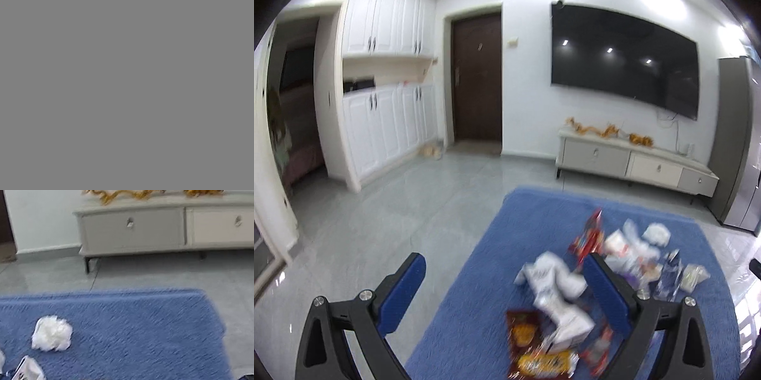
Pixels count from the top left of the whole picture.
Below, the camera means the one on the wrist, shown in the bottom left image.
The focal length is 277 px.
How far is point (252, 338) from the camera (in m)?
1.040
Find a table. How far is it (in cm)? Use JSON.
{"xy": [151, 346], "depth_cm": 35.2}
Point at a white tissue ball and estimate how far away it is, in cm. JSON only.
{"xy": [51, 333], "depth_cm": 35.5}
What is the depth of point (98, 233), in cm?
158.4
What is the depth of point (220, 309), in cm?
124.5
